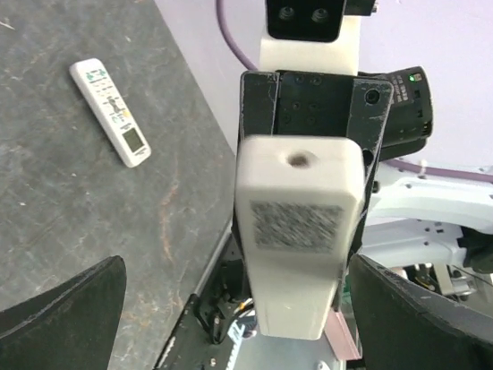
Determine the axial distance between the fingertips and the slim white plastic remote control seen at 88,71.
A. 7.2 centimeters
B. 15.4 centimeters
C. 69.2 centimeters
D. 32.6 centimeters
D
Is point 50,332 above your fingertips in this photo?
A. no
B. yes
A
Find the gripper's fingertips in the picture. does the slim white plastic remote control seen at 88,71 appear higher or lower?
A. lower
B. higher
B
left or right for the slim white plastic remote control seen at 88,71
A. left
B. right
A
